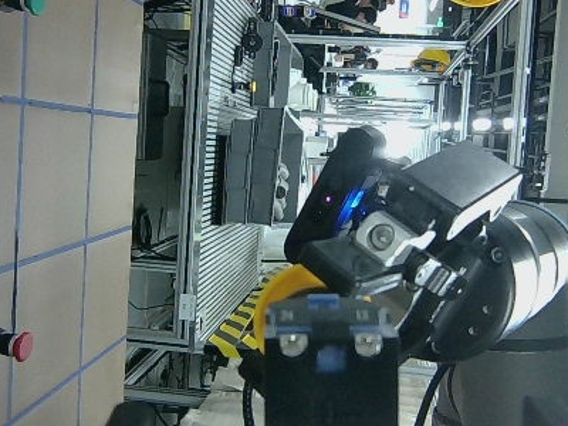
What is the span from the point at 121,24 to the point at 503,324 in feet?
3.699

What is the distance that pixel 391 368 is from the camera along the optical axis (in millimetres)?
223

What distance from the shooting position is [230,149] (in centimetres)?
227.3

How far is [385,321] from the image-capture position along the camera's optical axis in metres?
0.225

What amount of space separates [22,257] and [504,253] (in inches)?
33.21

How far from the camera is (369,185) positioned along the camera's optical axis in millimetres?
344

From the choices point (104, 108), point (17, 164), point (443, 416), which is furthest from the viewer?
point (104, 108)

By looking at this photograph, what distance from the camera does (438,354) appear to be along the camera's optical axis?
31.0cm

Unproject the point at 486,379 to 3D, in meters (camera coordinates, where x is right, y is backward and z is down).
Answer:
(0.126, -0.415, 0.103)

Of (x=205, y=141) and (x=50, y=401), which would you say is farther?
(x=205, y=141)

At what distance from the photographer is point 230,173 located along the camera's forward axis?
7.455 feet

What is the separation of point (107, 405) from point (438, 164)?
1.277 metres

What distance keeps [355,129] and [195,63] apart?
1.741 meters

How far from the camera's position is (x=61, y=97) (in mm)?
1054

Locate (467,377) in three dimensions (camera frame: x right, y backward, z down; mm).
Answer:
(117, -425, 104)

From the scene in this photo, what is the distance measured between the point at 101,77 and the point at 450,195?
1.069 metres

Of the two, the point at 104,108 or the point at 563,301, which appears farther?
the point at 104,108

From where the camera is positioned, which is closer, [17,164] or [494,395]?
[494,395]

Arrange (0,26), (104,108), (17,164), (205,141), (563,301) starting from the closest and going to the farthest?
(563,301)
(0,26)
(17,164)
(104,108)
(205,141)

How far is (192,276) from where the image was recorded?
2.033m

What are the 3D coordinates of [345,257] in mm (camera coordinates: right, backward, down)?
(20, -211, 14)

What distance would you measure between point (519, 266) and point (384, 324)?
10.8 cm

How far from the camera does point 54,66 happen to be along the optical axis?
3.354 feet
